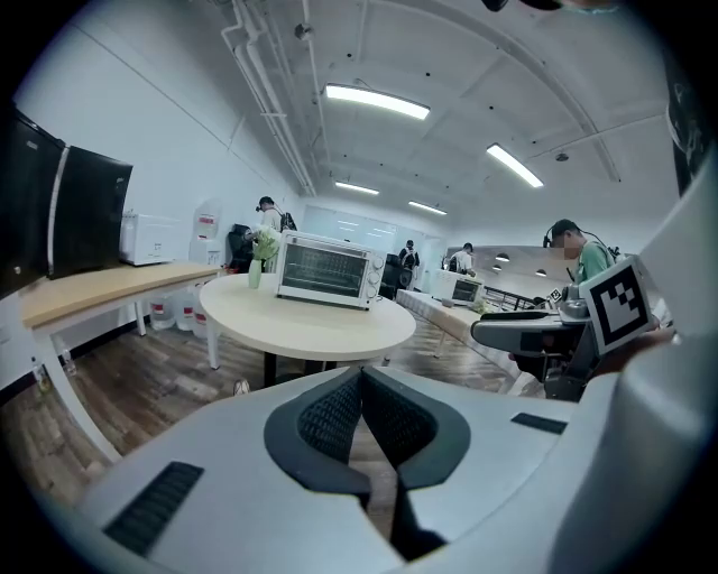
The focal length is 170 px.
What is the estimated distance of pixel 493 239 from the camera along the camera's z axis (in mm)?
4853

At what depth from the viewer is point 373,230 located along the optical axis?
20.778ft

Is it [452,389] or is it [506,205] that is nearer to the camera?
[452,389]

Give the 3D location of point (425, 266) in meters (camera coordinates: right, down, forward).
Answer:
(2.625, -0.799, 6.627)

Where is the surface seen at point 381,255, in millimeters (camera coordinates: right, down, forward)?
(96, -142, 769)

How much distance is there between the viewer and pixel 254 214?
10.789 feet

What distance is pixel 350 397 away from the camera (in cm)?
8.8

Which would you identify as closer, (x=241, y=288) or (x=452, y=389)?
(x=452, y=389)

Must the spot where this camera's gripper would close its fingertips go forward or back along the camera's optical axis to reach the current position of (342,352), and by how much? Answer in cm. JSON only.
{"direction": "forward", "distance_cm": 35.1}

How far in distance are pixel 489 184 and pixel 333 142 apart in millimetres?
5136

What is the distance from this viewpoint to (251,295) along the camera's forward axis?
2.254ft

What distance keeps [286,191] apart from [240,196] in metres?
2.389

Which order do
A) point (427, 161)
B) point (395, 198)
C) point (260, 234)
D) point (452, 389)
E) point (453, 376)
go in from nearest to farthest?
point (452, 389)
point (260, 234)
point (453, 376)
point (427, 161)
point (395, 198)

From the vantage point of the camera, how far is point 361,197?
613.9 centimetres

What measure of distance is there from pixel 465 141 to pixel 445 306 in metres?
4.371

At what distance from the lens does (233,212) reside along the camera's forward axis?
2.572 meters

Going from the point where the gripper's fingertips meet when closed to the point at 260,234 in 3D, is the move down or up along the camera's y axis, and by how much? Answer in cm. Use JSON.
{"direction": "up", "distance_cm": 29.5}

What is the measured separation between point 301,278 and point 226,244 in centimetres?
297.6

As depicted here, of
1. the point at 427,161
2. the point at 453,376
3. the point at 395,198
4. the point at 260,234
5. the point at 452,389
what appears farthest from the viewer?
the point at 395,198

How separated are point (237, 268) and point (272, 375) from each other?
8.491 ft

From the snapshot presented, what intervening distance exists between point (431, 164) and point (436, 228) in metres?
2.738

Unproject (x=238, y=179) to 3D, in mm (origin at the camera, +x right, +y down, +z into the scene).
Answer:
(-2222, -1923, 2375)

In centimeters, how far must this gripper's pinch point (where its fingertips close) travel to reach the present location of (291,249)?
68.9

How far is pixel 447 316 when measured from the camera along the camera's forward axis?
106.9cm

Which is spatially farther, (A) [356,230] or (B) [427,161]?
(A) [356,230]

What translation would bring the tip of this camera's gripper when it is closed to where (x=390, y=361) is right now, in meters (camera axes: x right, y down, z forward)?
(0.364, 0.897, 1.890)

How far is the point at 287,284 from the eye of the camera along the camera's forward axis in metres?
0.724
